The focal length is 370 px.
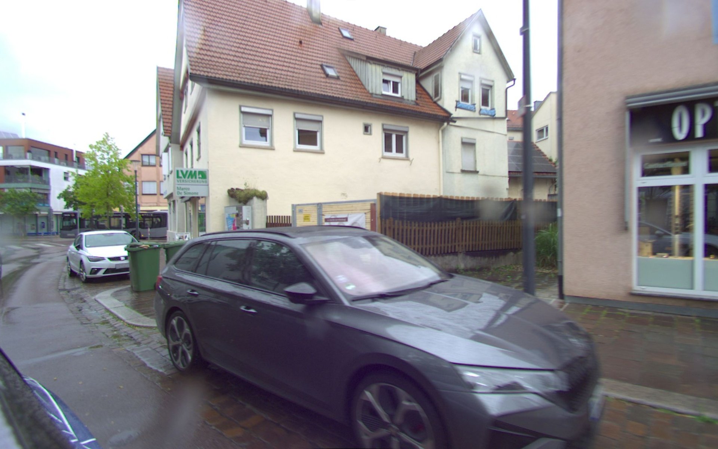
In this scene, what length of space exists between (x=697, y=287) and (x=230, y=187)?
11303 mm

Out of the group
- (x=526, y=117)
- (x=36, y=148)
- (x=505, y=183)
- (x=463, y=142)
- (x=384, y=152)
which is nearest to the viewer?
(x=526, y=117)

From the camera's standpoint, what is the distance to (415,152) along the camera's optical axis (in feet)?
50.9

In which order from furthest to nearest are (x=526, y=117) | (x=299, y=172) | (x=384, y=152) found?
(x=384, y=152)
(x=299, y=172)
(x=526, y=117)

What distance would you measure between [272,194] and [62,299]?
6341 millimetres

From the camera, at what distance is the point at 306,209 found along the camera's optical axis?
1070cm

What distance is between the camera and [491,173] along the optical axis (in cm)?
1764

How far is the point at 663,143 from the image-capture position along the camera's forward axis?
5180mm

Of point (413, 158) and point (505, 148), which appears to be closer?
point (413, 158)

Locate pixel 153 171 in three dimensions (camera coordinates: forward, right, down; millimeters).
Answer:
(44839, -24062, -6006)

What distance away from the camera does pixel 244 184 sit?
40.3 feet

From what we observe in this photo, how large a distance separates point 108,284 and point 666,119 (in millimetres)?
12549

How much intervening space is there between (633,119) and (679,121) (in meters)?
0.52

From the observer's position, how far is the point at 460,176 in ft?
54.8

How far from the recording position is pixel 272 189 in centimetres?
1274

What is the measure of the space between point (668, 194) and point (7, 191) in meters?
66.5

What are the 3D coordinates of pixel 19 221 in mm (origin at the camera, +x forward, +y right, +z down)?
(46651, -41735, -255)

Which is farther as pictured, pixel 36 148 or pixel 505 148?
pixel 36 148

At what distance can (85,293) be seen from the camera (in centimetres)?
897

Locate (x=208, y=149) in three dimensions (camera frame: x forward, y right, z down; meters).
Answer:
(11.77, -4.58, -2.25)

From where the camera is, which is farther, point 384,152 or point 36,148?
point 36,148

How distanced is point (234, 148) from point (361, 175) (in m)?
4.73

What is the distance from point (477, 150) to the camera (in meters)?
17.3
